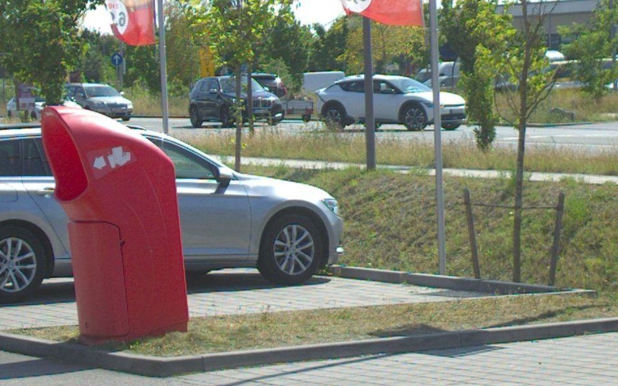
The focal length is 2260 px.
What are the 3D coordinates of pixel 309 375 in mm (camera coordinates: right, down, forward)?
(1, 1069, 13335)

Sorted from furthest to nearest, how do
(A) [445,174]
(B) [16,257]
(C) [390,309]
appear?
(A) [445,174]
(B) [16,257]
(C) [390,309]

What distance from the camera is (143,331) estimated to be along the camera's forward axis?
1403 cm

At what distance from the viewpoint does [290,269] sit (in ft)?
65.4

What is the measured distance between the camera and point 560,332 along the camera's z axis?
14.9 meters

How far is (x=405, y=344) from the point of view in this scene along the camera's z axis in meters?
14.3

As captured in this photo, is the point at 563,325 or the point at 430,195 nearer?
the point at 563,325

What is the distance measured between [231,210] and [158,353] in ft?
18.8

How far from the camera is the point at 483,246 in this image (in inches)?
1222

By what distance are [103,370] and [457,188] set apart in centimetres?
2011

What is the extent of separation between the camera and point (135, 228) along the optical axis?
46.1 ft

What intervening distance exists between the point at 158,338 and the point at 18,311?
409 centimetres

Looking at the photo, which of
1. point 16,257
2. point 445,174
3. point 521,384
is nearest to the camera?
point 521,384

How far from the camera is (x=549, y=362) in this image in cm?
1397

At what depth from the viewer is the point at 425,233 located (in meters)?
32.5

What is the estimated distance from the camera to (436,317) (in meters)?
15.9

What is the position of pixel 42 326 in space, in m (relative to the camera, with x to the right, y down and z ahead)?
(-1.97, 0.98, 16.67)

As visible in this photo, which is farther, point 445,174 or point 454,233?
point 445,174

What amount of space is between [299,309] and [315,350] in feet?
12.1

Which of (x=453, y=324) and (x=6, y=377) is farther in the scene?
(x=453, y=324)

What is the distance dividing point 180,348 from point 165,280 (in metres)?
0.44

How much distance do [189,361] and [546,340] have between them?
2609 millimetres

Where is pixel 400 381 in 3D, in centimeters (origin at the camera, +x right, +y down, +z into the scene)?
(52, 108, 1301)
